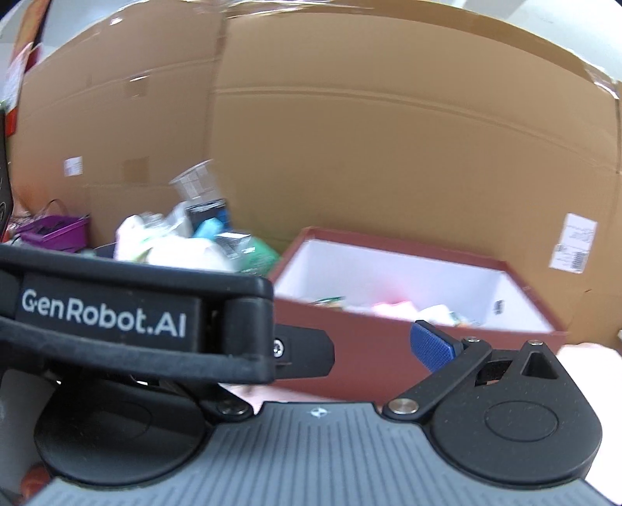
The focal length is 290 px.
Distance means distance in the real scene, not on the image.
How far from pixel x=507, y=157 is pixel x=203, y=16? 52.7 cm.
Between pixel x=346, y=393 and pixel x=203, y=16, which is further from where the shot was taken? Pixel x=203, y=16.
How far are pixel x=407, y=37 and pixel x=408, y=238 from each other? 28.8 cm.
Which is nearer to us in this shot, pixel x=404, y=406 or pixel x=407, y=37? Pixel x=404, y=406.
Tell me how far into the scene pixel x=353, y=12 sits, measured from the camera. 30.7 cm.
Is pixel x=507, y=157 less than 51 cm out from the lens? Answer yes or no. Yes.
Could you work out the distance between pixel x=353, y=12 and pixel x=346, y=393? 47.9 cm.
